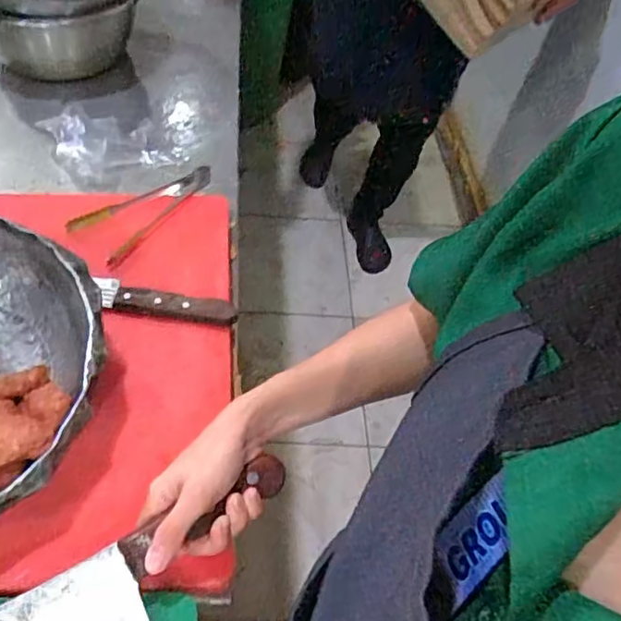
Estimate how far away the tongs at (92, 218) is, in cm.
71.5
